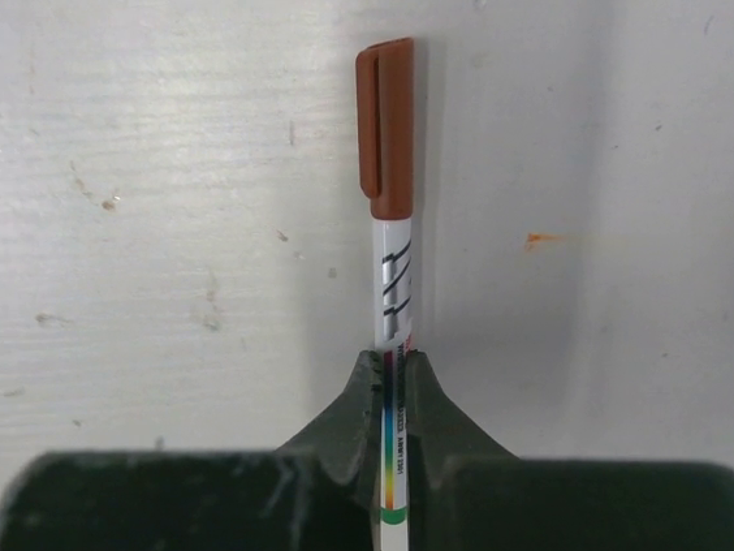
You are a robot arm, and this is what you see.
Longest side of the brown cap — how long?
About 40 mm.
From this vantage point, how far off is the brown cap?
About 116 mm.
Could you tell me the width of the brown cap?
About 13 mm.
